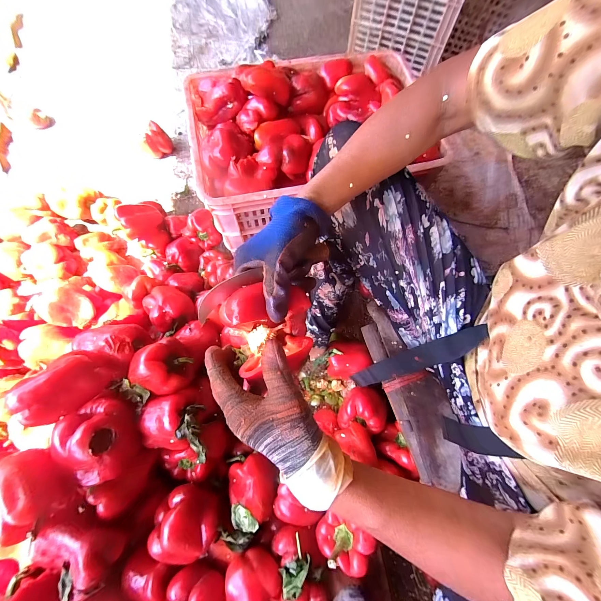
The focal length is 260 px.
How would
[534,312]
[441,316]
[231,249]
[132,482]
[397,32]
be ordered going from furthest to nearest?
[397,32], [231,249], [132,482], [441,316], [534,312]

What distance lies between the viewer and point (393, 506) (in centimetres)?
21.8

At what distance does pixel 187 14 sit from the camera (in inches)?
43.59

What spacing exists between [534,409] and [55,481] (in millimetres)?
566

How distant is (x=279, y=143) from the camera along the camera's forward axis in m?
0.468

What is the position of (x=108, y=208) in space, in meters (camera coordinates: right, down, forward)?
(-0.526, -0.251, 0.713)

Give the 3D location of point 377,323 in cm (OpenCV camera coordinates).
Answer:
(14.0, 4.2, 47.2)

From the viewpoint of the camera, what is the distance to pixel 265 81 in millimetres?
501

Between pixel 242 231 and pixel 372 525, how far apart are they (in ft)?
1.741

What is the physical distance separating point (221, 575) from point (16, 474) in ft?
1.101

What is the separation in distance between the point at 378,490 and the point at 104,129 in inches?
53.49

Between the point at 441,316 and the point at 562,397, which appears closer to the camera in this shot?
the point at 562,397

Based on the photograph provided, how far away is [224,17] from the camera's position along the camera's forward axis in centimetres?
112.7

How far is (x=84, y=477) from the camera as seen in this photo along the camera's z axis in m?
0.372

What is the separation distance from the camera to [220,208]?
0.488 meters

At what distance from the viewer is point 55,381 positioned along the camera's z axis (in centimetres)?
38.4

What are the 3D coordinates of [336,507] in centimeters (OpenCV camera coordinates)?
(3.0, 17.3, 21.8)

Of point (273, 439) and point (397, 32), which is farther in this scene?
point (397, 32)

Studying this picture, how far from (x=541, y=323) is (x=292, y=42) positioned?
4.648 ft

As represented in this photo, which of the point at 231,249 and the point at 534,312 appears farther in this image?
the point at 231,249

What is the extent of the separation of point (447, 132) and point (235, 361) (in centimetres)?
36.2

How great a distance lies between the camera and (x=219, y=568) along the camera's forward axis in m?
0.430

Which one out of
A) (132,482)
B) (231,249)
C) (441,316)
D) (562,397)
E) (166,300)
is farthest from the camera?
(231,249)
